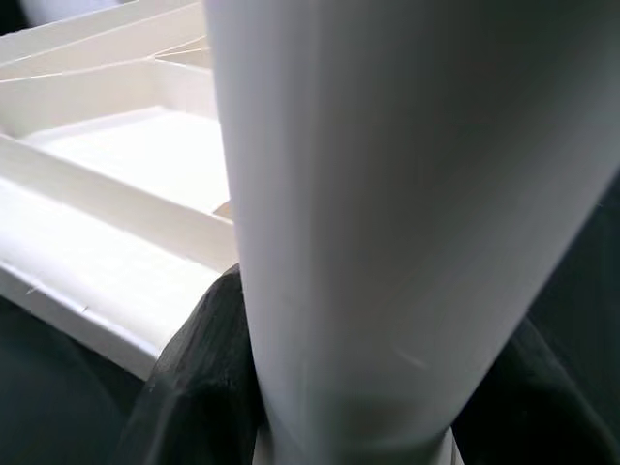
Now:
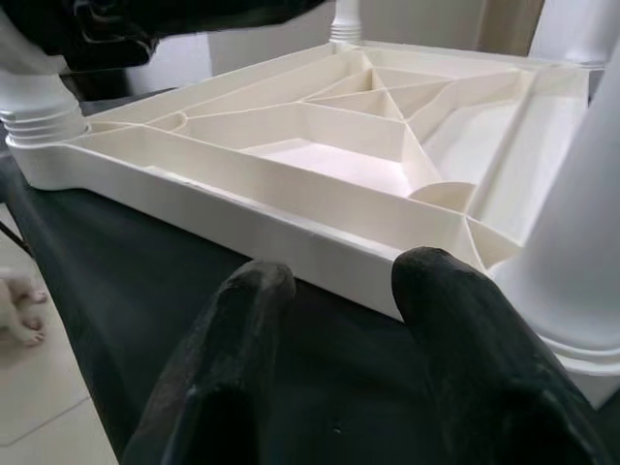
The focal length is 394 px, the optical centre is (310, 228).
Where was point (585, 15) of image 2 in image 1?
out of view
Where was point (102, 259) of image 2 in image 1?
out of view
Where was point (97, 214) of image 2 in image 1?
out of view
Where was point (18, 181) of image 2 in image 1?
out of view
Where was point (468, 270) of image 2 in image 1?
on the gripper
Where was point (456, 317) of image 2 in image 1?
on the gripper
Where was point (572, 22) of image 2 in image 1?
out of view
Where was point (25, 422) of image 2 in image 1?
out of view
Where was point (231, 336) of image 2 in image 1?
on the gripper
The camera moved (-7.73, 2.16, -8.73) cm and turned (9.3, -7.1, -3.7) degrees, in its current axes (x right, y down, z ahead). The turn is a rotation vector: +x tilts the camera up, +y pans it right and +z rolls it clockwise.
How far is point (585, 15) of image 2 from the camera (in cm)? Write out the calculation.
Match in image 1: out of view, so can't triangulate
Estimated depth ≈ 45.0 cm
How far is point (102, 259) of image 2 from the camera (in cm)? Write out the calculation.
Match in image 1: out of view, so can't triangulate
Estimated depth ≈ 20.3 cm
